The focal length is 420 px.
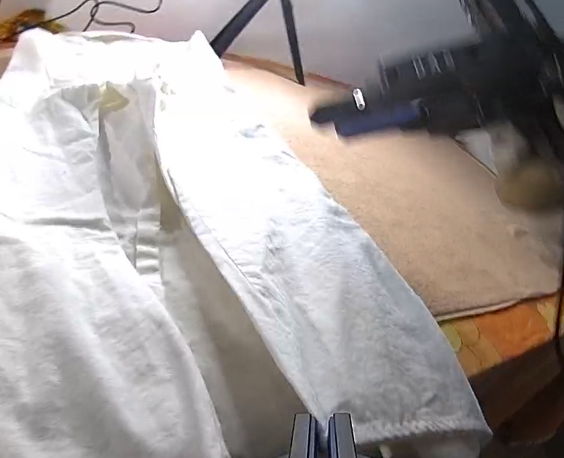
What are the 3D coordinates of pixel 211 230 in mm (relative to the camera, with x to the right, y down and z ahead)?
(-34, 0, 200)

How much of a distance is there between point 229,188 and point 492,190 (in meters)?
0.52

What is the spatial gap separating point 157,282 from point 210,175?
8.8 cm

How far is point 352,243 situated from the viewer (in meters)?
0.22

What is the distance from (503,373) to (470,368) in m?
0.06

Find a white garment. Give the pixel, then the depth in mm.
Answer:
(115, 276), 159 mm

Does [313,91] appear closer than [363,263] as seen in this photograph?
No

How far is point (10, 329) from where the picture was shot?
0.393 ft

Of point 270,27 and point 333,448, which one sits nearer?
point 333,448

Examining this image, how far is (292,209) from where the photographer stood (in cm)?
23.7

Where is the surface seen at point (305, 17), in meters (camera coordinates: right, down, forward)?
(0.033, -0.402, 0.706)

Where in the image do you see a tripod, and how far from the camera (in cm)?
(287, 7), 56.9 cm

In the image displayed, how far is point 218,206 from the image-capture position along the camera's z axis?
0.22 m

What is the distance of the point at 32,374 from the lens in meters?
0.11

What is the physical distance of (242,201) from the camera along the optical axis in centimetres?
23.1

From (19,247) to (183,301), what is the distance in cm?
7.8

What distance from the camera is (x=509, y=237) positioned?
446 mm

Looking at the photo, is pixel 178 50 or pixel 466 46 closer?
pixel 466 46

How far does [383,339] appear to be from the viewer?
0.566ft
